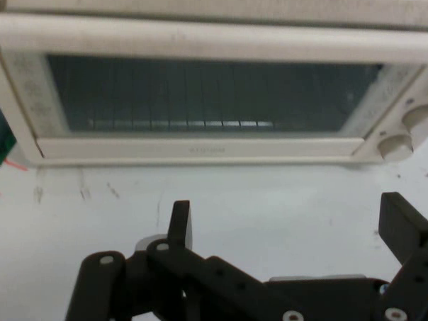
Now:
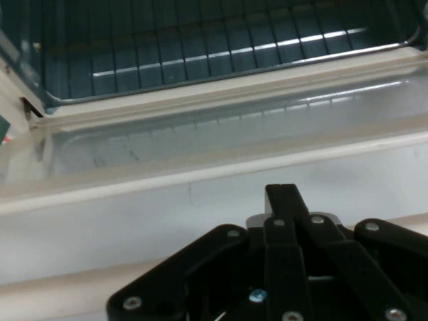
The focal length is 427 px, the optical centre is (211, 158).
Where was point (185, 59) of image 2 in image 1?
[170, 121]
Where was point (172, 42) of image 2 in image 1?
[160, 108]
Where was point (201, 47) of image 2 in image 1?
[183, 115]
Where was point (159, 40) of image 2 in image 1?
[150, 104]
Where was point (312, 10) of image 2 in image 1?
[269, 104]
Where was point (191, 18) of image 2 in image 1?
[178, 92]
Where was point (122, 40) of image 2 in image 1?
[121, 99]
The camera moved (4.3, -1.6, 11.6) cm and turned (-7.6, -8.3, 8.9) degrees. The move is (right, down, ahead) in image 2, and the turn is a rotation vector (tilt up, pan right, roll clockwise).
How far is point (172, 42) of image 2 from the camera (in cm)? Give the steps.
Same point in image 1: (160, 108)
Lens distortion: small
Corrected for the turn = (160, 108) rotated by (7.6, 8.3, -8.9) degrees = (210, 54)
Shift in x = 210 − 172 = 38 px
Pixels from centre = 210 − 211 = -1 px
Depth = (focal length × move right − pixels from centre × move ahead) ÷ shift = (427 × 4.3 − (-1) × 11.6) ÷ 38 = (1836.1 − (-11.6)) ÷ 38 = 1847.7 ÷ 38 = 48.6 cm
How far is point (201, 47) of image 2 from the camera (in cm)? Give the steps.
Same point in image 1: (183, 115)
Lens distortion: small
Corrected for the turn = (183, 115) rotated by (7.6, 8.3, -8.9) degrees = (234, 57)
Shift in x = 234 − 201 = 33 px
Pixels from centre = 234 − 211 = 23 px
Depth = (focal length × move right − pixels from centre × move ahead) ÷ shift = (427 × 4.3 − 23 × 11.6) ÷ 33 = (1836.1 − 266.8) ÷ 33 = 1569.3 ÷ 33 = 47.6 cm
